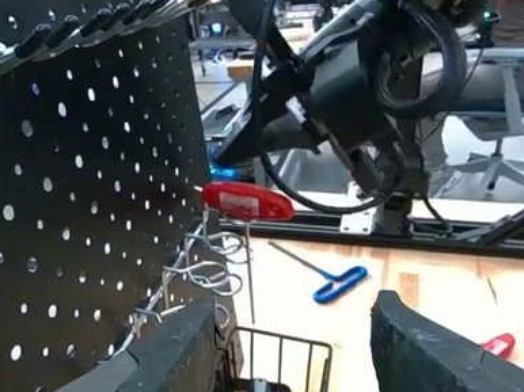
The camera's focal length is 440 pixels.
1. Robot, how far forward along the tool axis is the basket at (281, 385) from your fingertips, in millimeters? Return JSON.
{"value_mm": 301}
